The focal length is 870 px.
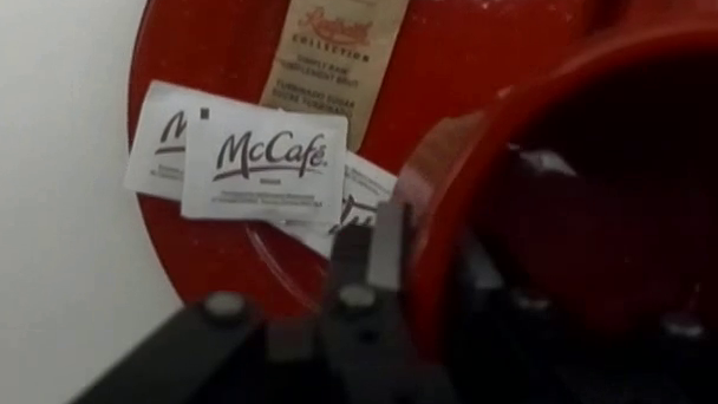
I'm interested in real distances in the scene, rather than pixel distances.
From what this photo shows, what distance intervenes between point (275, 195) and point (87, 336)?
0.102 metres

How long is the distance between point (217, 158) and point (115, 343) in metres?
0.096

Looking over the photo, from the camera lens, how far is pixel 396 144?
345 mm

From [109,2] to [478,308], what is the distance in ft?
0.797

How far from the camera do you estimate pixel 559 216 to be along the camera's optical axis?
221mm

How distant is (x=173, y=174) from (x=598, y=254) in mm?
162

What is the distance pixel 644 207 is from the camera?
21.8 cm

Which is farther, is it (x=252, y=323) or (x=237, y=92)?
(x=237, y=92)

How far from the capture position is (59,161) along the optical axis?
1.109ft

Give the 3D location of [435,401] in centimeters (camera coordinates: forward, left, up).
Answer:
(9.9, -0.8, -2.2)

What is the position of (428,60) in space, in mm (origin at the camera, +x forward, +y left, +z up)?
(338, -26, 55)

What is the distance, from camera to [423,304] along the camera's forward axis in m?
0.137

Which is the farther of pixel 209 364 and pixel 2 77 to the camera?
pixel 2 77

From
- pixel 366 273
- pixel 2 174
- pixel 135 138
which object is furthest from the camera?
pixel 2 174

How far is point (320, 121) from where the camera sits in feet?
1.093

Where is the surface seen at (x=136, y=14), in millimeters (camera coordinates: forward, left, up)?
(328, 87, 73)

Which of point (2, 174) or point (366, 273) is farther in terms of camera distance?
point (2, 174)

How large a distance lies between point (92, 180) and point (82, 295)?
0.049 metres

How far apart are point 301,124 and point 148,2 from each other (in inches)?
2.89

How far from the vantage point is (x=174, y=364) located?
0.356ft

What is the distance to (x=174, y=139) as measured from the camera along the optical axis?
317 mm

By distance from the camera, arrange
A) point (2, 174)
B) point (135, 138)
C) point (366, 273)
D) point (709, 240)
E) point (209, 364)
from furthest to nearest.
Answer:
point (2, 174)
point (135, 138)
point (709, 240)
point (366, 273)
point (209, 364)

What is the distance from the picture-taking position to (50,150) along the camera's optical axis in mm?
337
